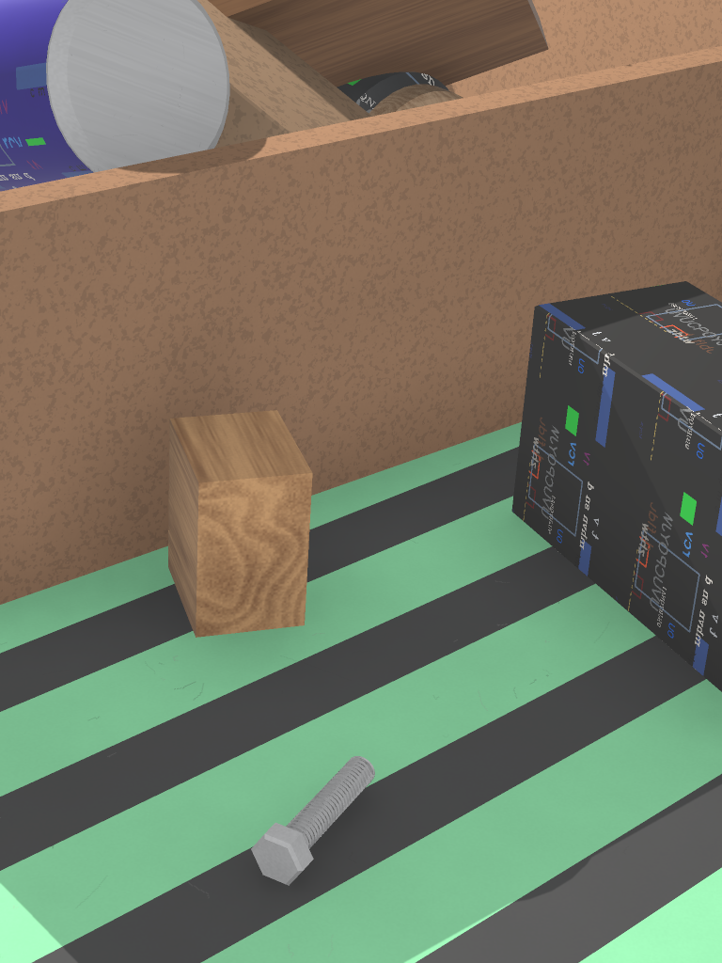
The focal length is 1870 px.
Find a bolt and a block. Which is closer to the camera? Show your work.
Bolt: at (309, 824), depth ≈ 45.1 cm
Block: at (238, 522), depth ≈ 52.2 cm
Comparison: 45.1 < 52.2
Answer: bolt
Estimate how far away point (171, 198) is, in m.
0.527
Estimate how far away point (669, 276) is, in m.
0.695
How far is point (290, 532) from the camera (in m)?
0.529
